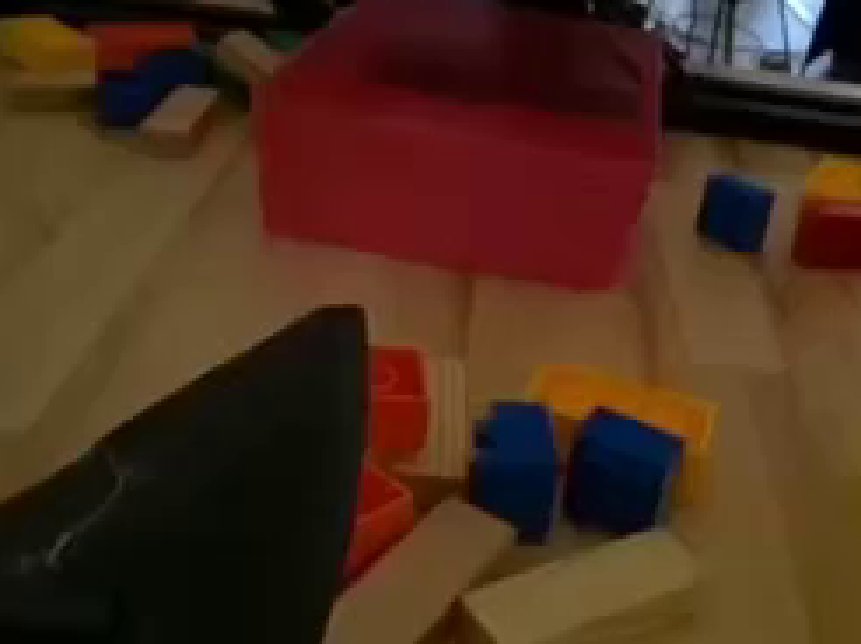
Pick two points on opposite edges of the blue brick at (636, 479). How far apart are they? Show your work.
True size ≈ 3.3 cm
Endpoints: (570, 460), (674, 491)
Apparent size = √((674 − 570)² + (491 − 460)²) = 109 px
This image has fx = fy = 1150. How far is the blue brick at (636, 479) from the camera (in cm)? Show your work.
Depth = focal length × true size / apparent size = 1150 × 3.3 / 109 = 34.8 cm
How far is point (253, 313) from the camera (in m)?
0.461
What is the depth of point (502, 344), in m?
0.467
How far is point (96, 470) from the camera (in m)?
0.073
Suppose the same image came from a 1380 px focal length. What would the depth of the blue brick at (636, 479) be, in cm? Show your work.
Depth = focal length × true size / apparent size = 1380 × 3.3 / 109 = 41.8 cm
